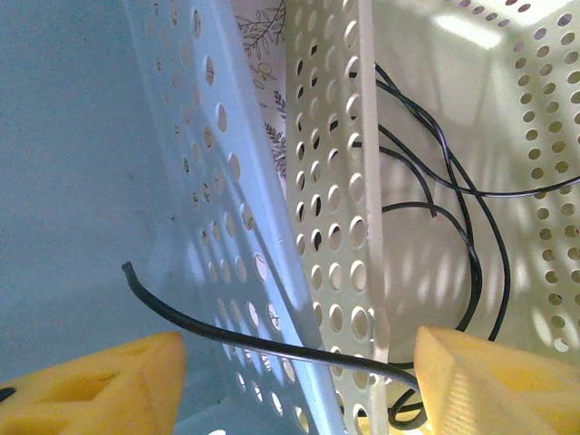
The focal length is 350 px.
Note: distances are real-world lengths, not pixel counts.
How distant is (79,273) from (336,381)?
106 millimetres

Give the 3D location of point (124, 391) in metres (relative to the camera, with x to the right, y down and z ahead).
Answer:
(-0.031, 0.032, 0.064)

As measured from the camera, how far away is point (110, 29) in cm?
15.6

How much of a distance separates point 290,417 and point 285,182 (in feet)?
0.363

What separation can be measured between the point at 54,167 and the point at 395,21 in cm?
22.6

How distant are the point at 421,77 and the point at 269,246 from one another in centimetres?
20.8

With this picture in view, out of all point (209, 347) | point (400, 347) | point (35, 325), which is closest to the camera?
point (35, 325)

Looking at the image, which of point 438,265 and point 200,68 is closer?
point 200,68

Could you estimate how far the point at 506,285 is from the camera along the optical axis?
24.5 cm

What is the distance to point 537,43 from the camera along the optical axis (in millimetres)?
264

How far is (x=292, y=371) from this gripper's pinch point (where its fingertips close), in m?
0.008

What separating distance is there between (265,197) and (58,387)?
5.9cm

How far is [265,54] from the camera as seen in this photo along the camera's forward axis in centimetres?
19.1

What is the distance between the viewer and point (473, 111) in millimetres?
264

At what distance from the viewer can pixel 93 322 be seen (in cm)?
13.7

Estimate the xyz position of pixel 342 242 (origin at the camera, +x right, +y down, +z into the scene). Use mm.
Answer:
(17, 9, 123)

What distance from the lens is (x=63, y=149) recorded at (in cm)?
14.1

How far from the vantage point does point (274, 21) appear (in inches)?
7.73

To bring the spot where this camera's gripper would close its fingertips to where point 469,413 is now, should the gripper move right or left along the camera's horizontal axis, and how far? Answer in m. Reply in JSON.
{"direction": "right", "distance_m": 0.031}

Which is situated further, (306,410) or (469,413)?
(306,410)

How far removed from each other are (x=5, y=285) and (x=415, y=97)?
9.54 inches

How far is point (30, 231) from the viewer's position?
0.434ft

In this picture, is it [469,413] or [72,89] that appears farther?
[72,89]

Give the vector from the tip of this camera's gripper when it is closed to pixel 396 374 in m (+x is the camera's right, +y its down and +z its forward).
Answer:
(0.024, 0.005, -0.005)

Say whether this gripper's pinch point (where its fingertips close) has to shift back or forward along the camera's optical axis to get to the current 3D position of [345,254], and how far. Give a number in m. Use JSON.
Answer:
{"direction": "forward", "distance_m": 0.027}

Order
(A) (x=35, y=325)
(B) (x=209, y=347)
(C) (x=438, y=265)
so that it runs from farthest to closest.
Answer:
(C) (x=438, y=265) → (B) (x=209, y=347) → (A) (x=35, y=325)

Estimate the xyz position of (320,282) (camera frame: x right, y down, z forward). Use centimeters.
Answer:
(1.1, 2.5, 13.8)
